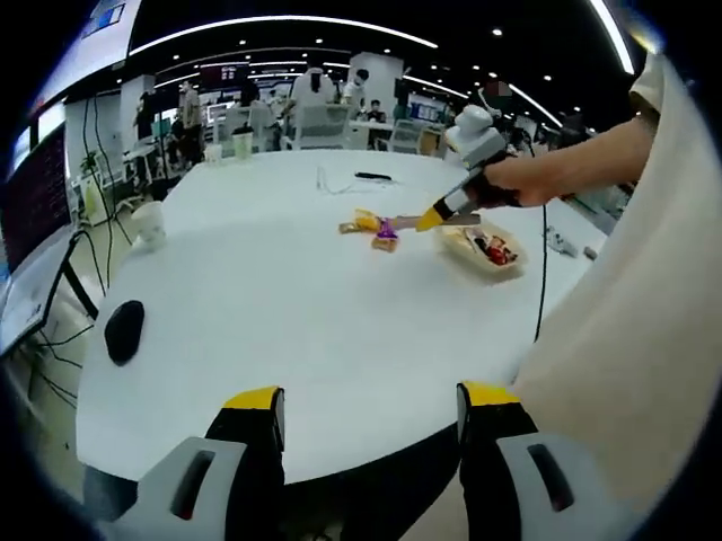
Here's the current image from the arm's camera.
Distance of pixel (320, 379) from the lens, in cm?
It's roughly 22.9 cm from the lens.
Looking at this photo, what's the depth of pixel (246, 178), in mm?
Approximately 649 mm.
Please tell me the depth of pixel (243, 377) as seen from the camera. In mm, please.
It's about 213 mm away.
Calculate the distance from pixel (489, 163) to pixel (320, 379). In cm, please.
The distance is about 32.9 cm.
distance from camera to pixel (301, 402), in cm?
I'd estimate 20.6 cm.
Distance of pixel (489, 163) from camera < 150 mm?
no
